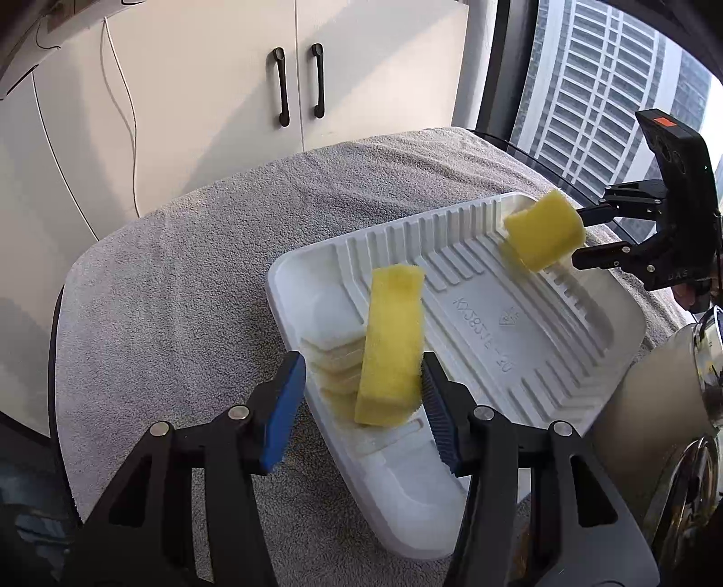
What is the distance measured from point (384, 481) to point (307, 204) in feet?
0.798

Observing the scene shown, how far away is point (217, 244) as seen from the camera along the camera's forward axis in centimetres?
22.9

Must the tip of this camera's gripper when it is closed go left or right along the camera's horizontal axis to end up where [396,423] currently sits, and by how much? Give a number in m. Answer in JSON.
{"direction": "right", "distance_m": 0.019}

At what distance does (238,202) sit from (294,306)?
0.168m

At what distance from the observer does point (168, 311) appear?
18.1 cm

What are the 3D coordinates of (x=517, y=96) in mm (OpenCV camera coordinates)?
(394, -478, 485)

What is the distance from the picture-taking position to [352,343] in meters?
0.174

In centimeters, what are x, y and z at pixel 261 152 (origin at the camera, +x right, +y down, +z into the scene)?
(-15.2, -21.4, 38.3)

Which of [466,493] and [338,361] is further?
[338,361]

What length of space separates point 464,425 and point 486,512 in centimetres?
3.3

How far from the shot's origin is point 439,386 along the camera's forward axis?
92 mm

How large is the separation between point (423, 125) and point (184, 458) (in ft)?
2.110

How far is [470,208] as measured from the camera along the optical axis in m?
0.229

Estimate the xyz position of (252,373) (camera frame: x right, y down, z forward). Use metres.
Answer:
(-0.066, 0.053, 0.159)

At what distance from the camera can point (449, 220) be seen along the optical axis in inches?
8.73

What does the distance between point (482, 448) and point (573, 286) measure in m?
0.225

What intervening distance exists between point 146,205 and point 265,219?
0.808ft

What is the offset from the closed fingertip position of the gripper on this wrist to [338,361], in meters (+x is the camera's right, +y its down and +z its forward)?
(-0.012, 0.009, 0.035)

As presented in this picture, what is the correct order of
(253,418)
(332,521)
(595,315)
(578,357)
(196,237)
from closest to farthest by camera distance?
(253,418) → (332,521) → (578,357) → (595,315) → (196,237)

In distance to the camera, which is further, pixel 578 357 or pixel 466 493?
pixel 578 357

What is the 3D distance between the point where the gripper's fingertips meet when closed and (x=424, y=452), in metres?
0.066

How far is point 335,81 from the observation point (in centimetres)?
35.6

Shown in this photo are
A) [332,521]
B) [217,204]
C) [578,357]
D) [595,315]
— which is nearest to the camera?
[332,521]

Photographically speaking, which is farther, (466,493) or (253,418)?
(466,493)

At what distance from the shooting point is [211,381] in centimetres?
15.4

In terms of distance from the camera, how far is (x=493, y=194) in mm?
292

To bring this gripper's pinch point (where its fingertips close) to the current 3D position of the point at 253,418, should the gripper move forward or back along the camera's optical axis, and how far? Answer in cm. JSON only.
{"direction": "back", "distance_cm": 5.5}
